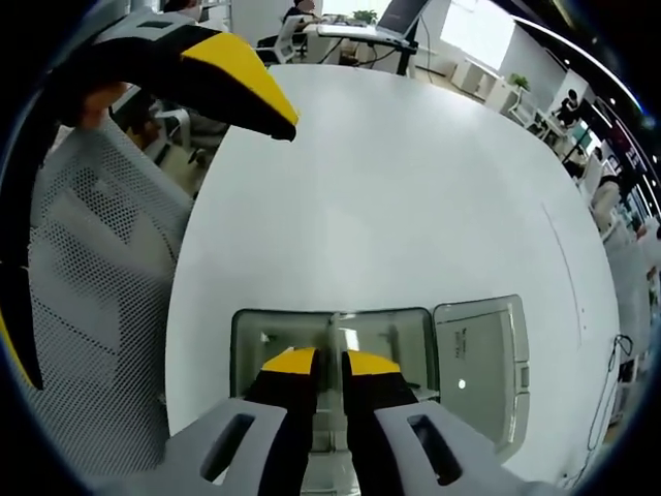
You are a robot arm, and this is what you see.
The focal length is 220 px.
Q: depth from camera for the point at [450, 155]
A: About 0.276 m.
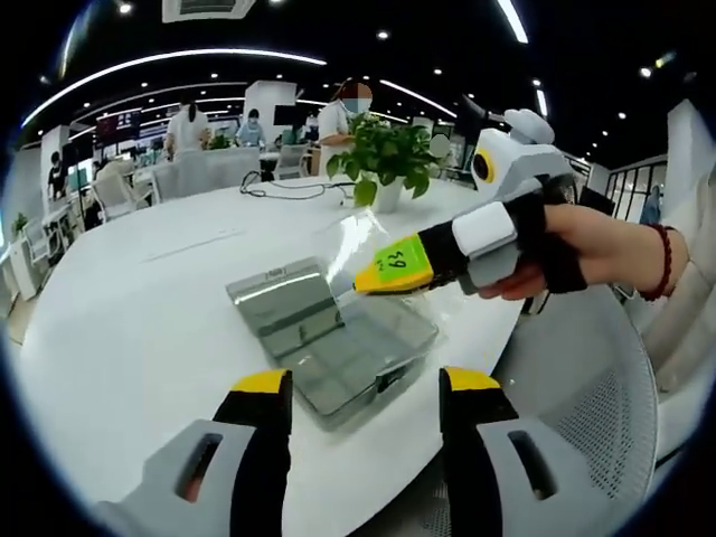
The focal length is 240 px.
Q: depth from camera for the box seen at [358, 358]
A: About 0.255 m.
